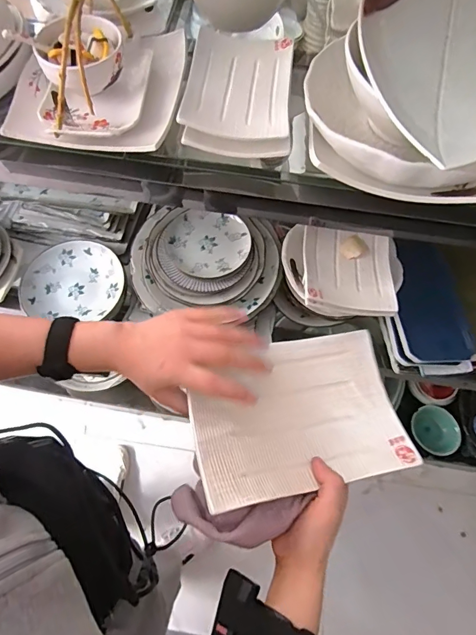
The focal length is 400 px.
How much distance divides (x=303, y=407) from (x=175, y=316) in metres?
0.166

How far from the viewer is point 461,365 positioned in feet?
2.462

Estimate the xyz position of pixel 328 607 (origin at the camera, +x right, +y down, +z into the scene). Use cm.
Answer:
(25.9, 84.5, 126.3)

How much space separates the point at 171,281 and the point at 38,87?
0.360 m

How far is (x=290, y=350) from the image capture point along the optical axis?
1.463ft

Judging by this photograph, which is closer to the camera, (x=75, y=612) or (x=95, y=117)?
(x=75, y=612)

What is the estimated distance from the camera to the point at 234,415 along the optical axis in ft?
1.285

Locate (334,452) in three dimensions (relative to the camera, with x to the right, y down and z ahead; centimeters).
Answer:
(9.3, 13.1, 41.2)

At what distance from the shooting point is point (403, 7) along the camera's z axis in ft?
1.598

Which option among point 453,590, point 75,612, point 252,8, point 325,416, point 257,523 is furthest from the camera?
point 453,590

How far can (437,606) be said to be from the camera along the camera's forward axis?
4.230 ft

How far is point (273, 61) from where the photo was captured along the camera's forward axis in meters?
0.572

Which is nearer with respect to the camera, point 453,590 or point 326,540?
point 326,540

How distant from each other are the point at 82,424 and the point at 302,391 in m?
1.080

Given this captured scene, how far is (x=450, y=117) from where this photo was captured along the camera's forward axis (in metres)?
0.450

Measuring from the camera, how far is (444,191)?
1.736 ft

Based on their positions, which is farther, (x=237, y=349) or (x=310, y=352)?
(x=310, y=352)

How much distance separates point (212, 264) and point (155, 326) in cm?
31.9

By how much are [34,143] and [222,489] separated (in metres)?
0.504

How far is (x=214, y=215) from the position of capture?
0.719 meters

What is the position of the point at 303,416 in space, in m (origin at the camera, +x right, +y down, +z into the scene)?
(0.066, 0.101, 0.426)

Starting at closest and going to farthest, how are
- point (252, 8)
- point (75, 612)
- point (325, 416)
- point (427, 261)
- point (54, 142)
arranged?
point (75, 612)
point (325, 416)
point (54, 142)
point (252, 8)
point (427, 261)

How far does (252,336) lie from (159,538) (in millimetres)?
1002
